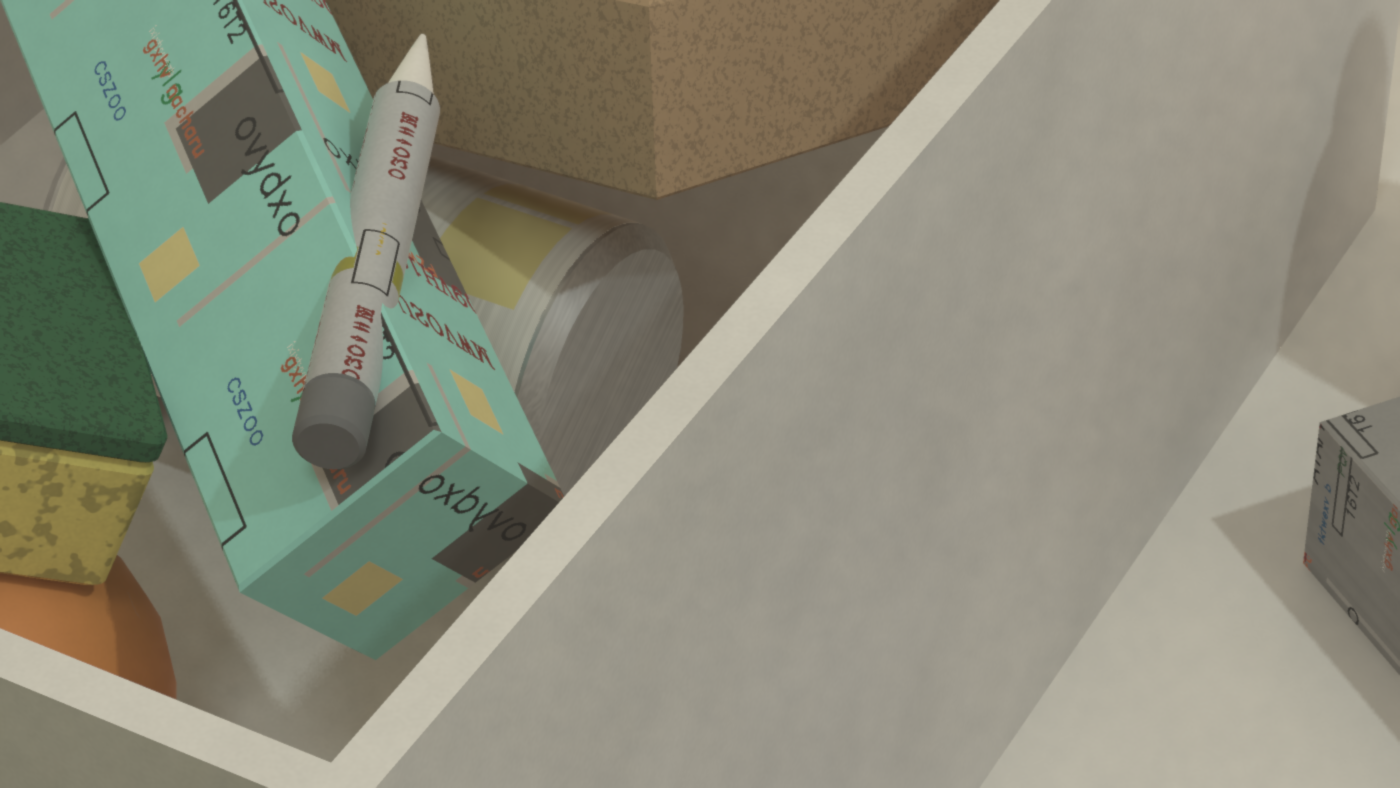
Let me know the depth of the marker at column 371, row 270. (Unit: cm) Reply in plain English.
It's about 61 cm away.
How far away does the surface at column 44, row 406 sit from the point where this was shot, in cm? Reply in plain English.
It's about 61 cm away.
Which of these two is further from the camera: the surface at column 32, row 250, the surface at column 41, row 166? Reply in plain English.
It would be the surface at column 41, row 166.
Find the distance between the surface at column 905, row 98 and the camera. (Unit: cm) Reply in plain English.
It's 71 cm away.
